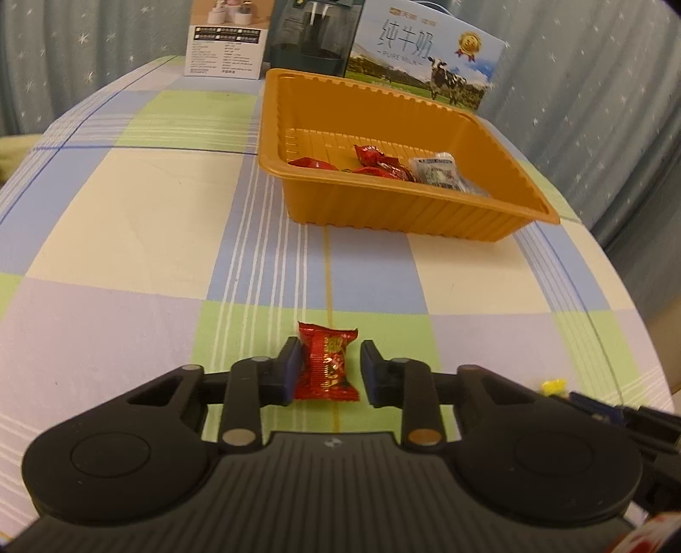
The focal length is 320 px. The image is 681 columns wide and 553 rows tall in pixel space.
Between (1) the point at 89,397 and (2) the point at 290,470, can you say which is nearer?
(2) the point at 290,470

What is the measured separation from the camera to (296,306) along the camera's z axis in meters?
0.193

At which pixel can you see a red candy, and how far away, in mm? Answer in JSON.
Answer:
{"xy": [326, 361], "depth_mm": 150}

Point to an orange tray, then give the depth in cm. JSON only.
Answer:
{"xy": [485, 215], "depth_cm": 24.1}

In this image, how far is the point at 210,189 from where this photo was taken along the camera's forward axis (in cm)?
24.6

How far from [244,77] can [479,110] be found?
59.7 centimetres

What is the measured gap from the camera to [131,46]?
51.4cm

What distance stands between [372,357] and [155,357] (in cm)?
11.5

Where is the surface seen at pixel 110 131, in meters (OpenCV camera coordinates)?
(-0.254, -0.159, 0.273)

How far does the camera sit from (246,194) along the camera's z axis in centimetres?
25.2

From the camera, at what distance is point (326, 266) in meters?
0.221

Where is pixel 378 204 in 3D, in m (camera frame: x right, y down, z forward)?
(0.033, -0.046, 0.221)

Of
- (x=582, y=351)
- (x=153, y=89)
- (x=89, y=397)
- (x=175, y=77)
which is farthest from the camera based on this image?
(x=175, y=77)

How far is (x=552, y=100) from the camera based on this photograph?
651 mm

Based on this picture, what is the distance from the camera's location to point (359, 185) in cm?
18.6

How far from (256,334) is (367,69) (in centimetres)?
48.8

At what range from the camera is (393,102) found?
0.334 m

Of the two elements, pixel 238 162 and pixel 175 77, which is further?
pixel 175 77

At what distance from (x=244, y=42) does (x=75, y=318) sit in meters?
0.475

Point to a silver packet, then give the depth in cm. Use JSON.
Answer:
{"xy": [439, 169], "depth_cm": 28.9}
